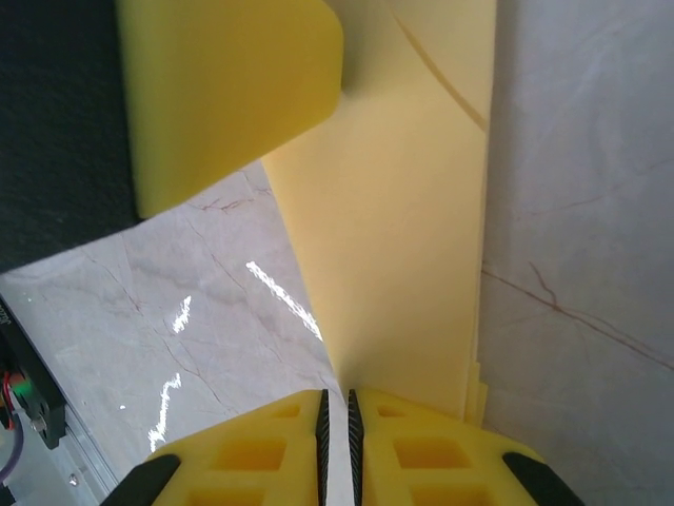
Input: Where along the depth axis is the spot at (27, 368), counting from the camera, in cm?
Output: It's 28.6 cm away.
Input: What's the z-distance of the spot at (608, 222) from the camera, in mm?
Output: It's roughly 57 mm from the lens.
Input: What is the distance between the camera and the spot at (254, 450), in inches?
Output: Depth: 2.7 in.
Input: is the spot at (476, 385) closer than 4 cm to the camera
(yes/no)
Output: no
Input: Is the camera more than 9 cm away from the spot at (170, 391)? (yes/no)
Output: yes
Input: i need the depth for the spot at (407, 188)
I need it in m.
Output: Approximately 0.074 m.
